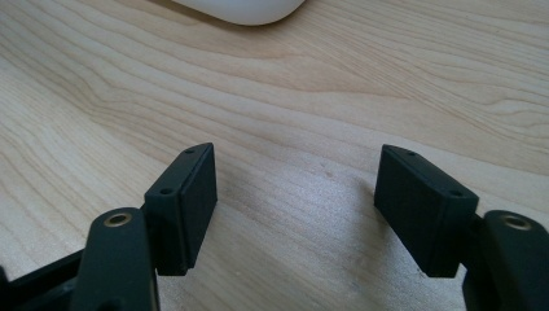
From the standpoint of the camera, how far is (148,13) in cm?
15.8

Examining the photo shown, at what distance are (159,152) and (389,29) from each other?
13.5 cm

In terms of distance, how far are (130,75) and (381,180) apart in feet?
0.401

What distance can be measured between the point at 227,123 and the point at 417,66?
0.322ft

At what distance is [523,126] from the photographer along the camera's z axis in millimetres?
121

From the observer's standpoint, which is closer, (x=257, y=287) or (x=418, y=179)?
(x=418, y=179)

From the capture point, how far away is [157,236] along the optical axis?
0.065 metres

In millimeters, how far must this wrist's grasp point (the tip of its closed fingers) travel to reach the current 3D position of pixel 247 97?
44

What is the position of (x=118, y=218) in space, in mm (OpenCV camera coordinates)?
(-35, 14, 63)

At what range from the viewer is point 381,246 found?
0.097m

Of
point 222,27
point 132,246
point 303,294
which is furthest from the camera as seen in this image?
point 222,27

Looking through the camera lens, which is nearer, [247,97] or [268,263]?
[268,263]

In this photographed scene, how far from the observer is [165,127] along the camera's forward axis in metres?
0.121

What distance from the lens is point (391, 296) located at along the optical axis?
0.090 meters

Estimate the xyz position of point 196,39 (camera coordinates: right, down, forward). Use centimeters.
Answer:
(-4.1, -6.1, 14.7)

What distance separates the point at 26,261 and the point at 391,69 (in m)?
0.168

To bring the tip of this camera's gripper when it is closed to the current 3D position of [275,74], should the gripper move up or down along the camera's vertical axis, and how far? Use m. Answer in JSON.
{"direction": "up", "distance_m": 0.048}

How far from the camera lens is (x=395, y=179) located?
81mm

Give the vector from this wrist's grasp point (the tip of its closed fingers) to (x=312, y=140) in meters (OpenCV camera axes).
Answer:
(0.007, -0.015, 0.005)

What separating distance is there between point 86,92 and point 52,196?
0.051 meters

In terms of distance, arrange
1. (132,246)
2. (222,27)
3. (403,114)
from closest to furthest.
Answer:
1. (132,246)
2. (403,114)
3. (222,27)

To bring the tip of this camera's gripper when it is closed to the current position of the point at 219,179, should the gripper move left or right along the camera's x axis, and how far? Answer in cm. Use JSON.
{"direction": "left", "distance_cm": 3.0}

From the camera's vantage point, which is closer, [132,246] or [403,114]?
[132,246]

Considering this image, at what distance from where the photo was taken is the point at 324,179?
10.9 centimetres

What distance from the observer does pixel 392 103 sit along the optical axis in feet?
0.418

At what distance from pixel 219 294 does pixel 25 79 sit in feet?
0.452

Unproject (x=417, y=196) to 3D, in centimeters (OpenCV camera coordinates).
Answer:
(3.7, 1.0, 7.1)
